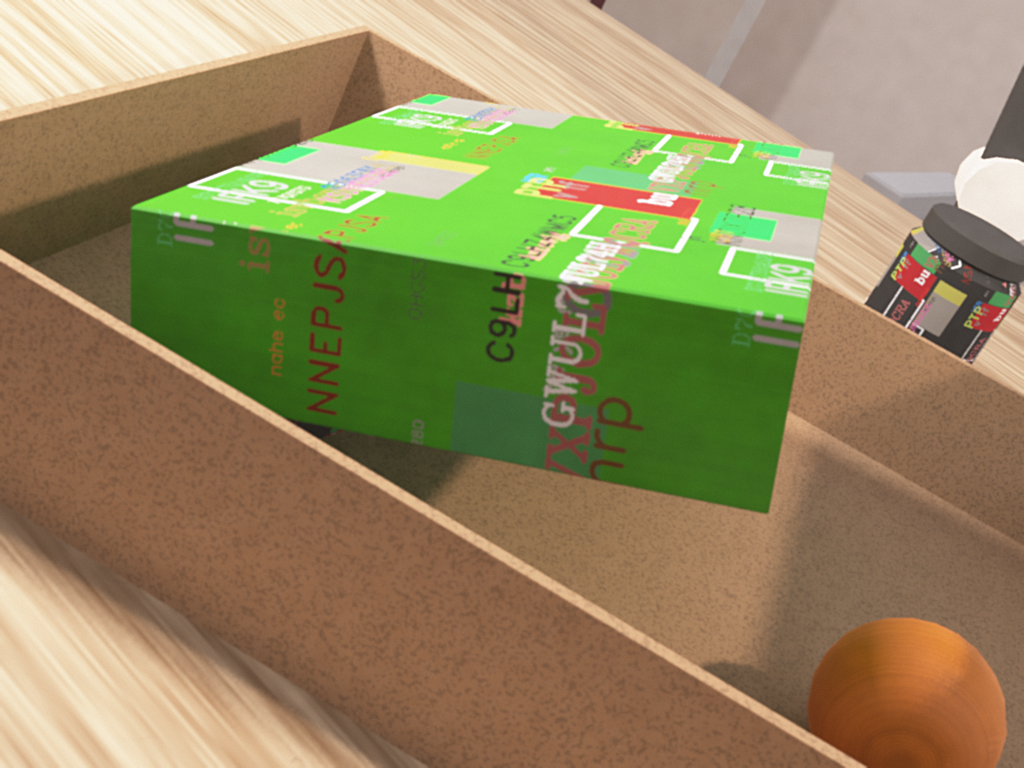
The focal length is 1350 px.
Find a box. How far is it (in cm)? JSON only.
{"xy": [505, 290], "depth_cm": 38.2}
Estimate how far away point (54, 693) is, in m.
0.361
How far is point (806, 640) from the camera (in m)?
0.548
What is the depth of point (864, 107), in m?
3.347
